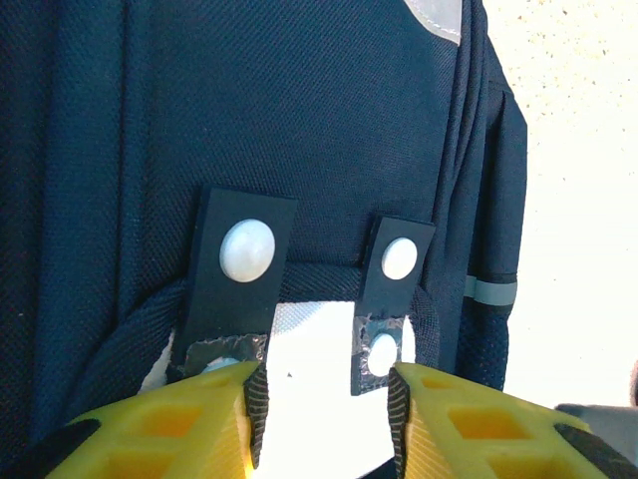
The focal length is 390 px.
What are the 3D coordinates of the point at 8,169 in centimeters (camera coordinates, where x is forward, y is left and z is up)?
(6.2, 5.0, 1.1)

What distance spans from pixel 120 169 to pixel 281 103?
3.9 centimetres

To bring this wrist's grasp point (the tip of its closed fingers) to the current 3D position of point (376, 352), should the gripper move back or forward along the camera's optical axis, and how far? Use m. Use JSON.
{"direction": "forward", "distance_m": 0.032}

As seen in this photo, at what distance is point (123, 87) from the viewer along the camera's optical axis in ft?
0.228

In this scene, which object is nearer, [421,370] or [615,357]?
[421,370]

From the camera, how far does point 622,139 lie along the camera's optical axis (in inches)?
12.25

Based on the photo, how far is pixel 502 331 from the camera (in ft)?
0.571

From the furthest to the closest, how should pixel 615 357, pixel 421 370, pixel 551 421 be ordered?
pixel 615 357 → pixel 421 370 → pixel 551 421

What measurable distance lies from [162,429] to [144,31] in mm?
72

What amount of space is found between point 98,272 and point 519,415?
7.8cm

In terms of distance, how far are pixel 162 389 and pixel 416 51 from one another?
11.5 cm

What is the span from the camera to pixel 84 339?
0.071 meters

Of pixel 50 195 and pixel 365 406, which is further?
pixel 365 406

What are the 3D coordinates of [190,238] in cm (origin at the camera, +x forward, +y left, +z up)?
(8.2, 2.7, 0.0)

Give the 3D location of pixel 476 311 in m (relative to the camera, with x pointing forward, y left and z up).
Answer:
(0.174, -0.071, -0.033)

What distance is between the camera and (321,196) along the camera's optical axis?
103mm

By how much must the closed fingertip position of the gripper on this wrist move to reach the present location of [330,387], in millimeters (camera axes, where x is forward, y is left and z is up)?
(23, -2, -10)

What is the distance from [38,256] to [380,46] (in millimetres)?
95

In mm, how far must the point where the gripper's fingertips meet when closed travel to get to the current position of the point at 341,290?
27

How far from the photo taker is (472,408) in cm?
6.9

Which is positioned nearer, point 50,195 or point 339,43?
point 50,195

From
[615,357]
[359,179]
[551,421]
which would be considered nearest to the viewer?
[551,421]

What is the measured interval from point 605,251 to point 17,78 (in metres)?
0.379

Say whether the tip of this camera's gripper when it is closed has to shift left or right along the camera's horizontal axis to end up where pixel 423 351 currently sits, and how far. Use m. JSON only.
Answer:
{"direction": "right", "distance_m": 0.038}

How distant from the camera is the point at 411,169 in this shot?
0.124m

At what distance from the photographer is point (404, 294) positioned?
0.419ft

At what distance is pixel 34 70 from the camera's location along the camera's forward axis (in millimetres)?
62
